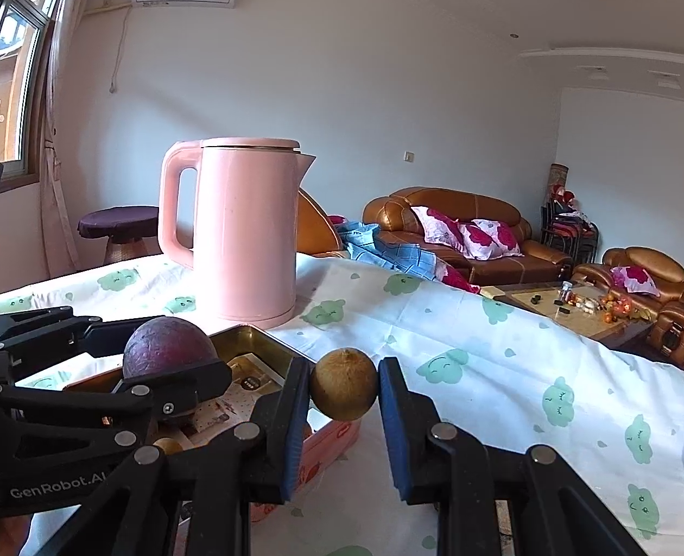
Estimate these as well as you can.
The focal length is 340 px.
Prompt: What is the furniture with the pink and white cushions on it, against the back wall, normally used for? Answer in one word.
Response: Sitting

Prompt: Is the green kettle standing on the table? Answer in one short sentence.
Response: The kettle is on the table, but it is pink, not green.

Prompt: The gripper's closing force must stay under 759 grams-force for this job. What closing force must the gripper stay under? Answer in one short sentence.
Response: It must stay under 759 grams-force.

Prompt: For the spot at (429, 14) and the brown fruit at (344, 390), whose distance to the camera is larger? Reply in plain English.
Response: Measured from the camera, the farther of the spot at (429, 14) and the brown fruit at (344, 390) is the spot at (429, 14).

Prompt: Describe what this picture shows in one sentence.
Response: Black grippers hold a round brown fruit and a dark purple fruit over a table with a patterned cloth, a pink kettle and an open box, with brown sofas in the room behind.

